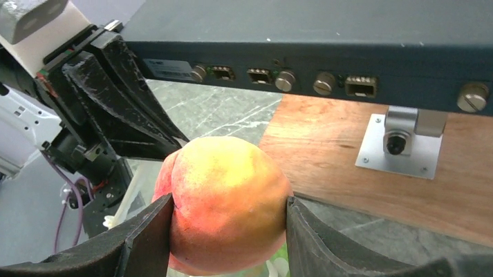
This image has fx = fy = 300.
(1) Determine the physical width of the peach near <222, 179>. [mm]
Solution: 57 mm.
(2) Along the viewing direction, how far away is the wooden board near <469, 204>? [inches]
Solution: 14.0 in.
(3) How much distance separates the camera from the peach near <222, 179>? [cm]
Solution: 12.9 cm.
